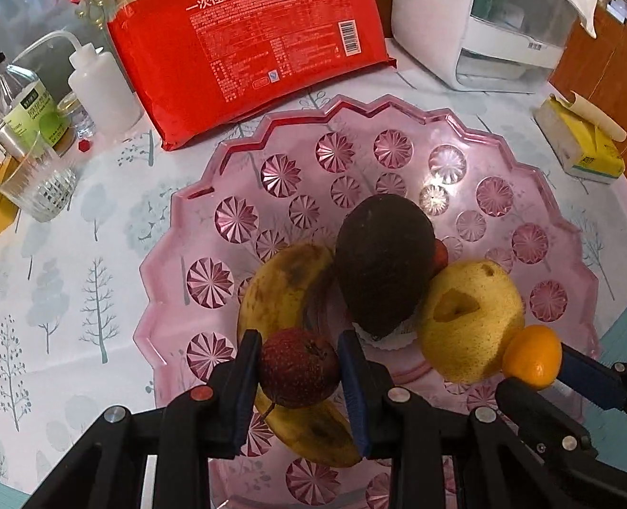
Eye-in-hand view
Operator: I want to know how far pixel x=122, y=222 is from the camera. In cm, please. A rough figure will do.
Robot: 23
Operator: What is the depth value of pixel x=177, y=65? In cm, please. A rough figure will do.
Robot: 19
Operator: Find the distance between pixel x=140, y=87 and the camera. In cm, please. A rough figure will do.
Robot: 20
